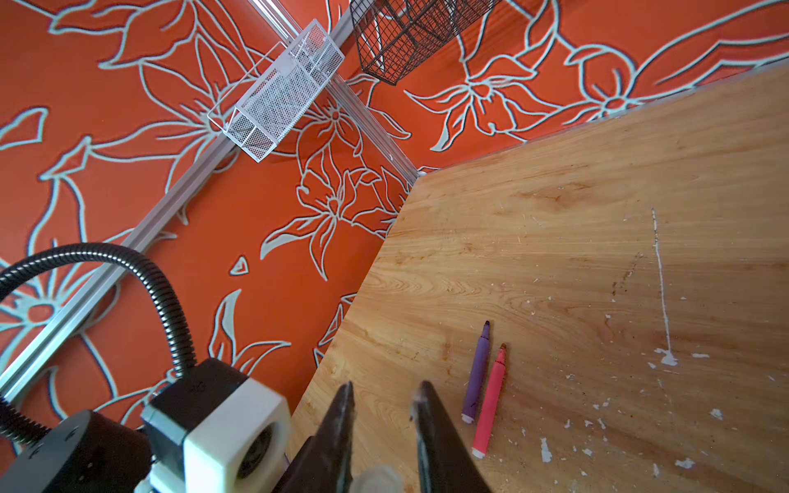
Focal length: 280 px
Would you say the purple pen near x=483, y=346 is left or right of the gripper?
=> Going by the photo, right.
How far apart sideways are the gripper tips and the orange pen near x=497, y=374, and in what direction?
=> Should be 14.1 centimetres to the right.
Determine if the end effector, advanced 30 centimetres along its pointing direction, would still be short of the orange pen near x=497, y=374.
=> No.
Please tell me the depth of the purple pen near x=483, y=346 as seen from the camera.
=> About 37.2 centimetres.
